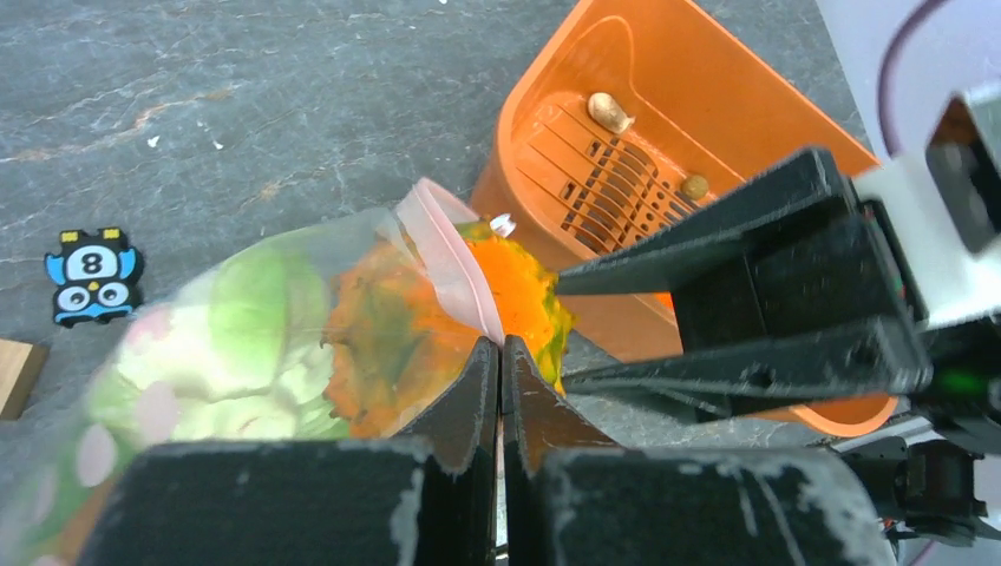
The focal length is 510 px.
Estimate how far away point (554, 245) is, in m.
0.337
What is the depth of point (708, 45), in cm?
46.0
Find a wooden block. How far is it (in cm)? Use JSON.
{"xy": [23, 356], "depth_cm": 33.3}
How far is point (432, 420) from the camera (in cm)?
8.8
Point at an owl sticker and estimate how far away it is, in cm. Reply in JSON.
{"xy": [95, 270], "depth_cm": 36.4}
